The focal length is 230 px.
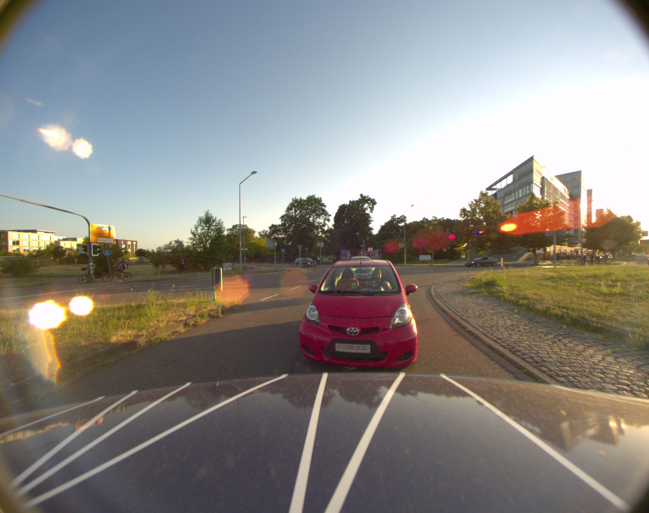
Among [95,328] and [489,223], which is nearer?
[95,328]

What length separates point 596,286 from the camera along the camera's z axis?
8635 mm

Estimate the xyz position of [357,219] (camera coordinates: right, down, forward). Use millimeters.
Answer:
(6657, -8210, 47060)

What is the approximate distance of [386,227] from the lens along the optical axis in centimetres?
6979

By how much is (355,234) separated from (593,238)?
53192 mm

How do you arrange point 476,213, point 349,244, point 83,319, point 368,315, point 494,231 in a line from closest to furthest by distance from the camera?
point 368,315, point 83,319, point 494,231, point 476,213, point 349,244

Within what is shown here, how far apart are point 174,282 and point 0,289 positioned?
11.7 m

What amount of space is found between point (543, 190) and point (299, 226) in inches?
2949

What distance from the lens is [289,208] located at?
68.6 m

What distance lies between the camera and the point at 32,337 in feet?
14.7

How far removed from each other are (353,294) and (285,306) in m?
3.76

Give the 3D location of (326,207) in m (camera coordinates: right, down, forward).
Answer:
(0.21, -15.28, 67.33)

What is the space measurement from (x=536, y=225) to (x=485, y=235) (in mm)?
8597

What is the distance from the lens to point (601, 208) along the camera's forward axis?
57682 millimetres

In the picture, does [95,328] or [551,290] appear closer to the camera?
[95,328]

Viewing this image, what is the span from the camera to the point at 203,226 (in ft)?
94.4

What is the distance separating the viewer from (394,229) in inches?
2717

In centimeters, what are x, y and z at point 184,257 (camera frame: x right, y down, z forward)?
(-1629, -15, 2625)

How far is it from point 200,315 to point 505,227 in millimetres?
44780

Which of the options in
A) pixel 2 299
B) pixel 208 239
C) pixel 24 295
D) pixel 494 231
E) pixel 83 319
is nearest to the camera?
pixel 83 319

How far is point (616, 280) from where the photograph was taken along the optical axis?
9.31 metres

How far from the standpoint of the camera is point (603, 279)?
10198 millimetres

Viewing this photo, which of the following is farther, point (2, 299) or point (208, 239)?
point (208, 239)
